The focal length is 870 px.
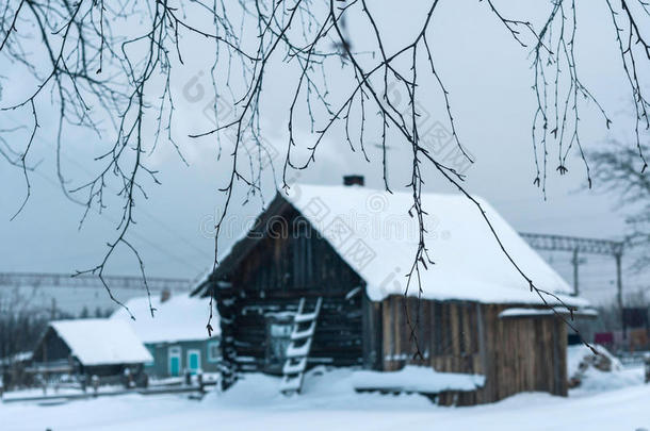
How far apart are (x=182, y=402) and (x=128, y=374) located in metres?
13.2

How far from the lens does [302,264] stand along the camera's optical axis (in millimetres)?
19609

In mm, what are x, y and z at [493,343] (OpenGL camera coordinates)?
(3898, -2951, -19969)

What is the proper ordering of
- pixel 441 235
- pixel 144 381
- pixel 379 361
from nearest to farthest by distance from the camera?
pixel 379 361
pixel 441 235
pixel 144 381

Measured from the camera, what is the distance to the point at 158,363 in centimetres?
5084

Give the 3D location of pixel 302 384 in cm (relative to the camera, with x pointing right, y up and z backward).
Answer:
(-50, -370, -1888)

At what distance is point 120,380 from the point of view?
120 feet

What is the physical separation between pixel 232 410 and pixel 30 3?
43.0 feet

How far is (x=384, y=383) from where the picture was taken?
58.7ft

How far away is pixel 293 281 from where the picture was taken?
19.9m

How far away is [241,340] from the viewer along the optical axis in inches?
843

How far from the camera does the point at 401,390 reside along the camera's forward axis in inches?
706

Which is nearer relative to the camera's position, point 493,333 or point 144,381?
point 493,333

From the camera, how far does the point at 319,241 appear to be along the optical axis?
760 inches

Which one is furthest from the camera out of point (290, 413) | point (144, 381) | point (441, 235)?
point (144, 381)

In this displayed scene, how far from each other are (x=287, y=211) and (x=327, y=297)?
2.19m

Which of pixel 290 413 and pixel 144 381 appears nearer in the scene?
pixel 290 413

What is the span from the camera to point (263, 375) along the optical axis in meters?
20.4

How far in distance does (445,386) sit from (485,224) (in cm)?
725

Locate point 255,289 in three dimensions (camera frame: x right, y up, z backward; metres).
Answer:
(-1.67, -1.78, -20.67)

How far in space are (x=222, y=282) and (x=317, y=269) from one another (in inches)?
111

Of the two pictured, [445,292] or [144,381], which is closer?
[445,292]

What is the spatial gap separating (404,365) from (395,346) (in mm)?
446
